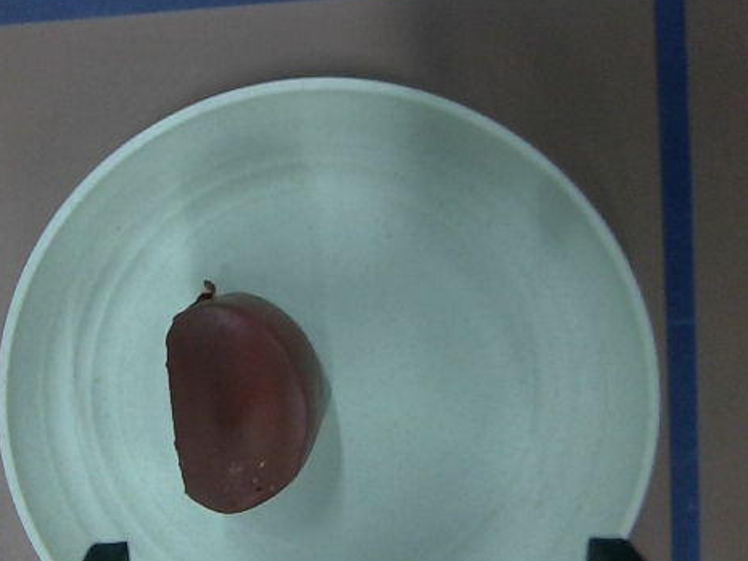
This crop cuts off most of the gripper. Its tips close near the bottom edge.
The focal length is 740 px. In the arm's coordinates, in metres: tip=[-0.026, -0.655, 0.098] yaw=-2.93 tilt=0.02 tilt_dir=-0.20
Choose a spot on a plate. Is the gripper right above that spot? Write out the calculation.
Plate: pixel (464, 296)
Where the gripper would land: (336, 437)
Error right in the picture ≈ 0.041 m
Error up in the picture ≈ 0.046 m
Picture right, in the arm's axes = (cos(yaw), sin(yaw)) = (cos(-2.93), sin(-2.93)) = (-0.978, -0.210)
Picture up, in the arm's axes = (-sin(yaw), cos(yaw)) = (0.210, -0.978)
Move = error right × picture right + error up × picture up = 0.041 × (-0.978, -0.210) + 0.046 × (0.210, -0.978) = (-0.030, -0.054) m
New position = tip + move = (-0.026, -0.655) + (-0.030, -0.054) = (-0.056, -0.709) m
Length of the move = √((-0.030)² + (-0.054)²) = 0.062 m
Lined up (within 0.02 m)? 0.062 ≥ 0.02, so no
